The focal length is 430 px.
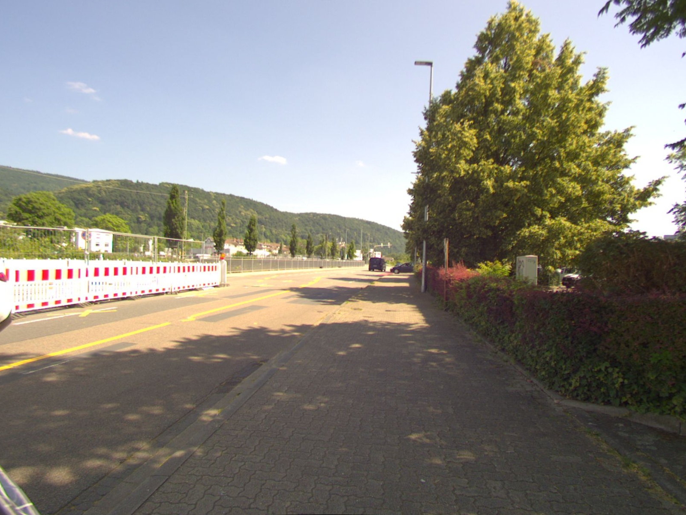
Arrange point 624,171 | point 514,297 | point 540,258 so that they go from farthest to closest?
point 624,171 → point 540,258 → point 514,297

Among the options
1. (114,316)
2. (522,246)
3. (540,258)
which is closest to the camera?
(114,316)

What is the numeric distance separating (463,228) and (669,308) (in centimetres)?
1238

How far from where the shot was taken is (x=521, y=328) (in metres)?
6.10

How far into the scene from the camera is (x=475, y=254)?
15933 millimetres

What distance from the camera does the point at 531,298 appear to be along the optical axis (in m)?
5.63

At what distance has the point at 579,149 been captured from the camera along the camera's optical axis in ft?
46.4

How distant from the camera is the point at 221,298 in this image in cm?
1460

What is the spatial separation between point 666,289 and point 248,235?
40.4 meters

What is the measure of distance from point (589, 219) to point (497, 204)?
221 inches

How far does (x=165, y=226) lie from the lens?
29308 mm

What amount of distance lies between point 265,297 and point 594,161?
13.4m

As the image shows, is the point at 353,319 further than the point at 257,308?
No

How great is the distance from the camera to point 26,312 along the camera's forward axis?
5.89m

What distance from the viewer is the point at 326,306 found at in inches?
561

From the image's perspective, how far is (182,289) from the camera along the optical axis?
15970 millimetres

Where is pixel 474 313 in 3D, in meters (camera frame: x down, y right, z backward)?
(1.08, 2.64, -8.70)

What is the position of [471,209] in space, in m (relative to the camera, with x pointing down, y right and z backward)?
(-1.82, 5.01, -16.95)

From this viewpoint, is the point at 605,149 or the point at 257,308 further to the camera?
the point at 605,149

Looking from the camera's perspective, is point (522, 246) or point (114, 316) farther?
point (522, 246)

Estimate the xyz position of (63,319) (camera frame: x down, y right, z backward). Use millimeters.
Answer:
(1283, -5944, -8876)

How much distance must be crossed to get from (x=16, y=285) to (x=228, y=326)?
4108mm

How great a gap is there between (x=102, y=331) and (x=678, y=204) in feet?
76.0
